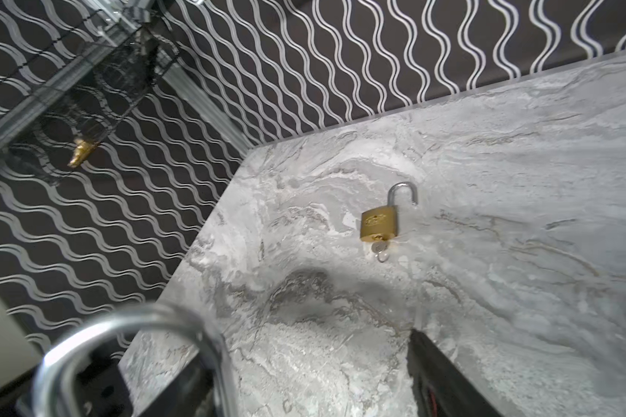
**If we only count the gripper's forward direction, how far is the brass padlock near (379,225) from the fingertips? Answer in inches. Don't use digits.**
nine inches

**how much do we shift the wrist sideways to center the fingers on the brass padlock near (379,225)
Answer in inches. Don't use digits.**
three inches right

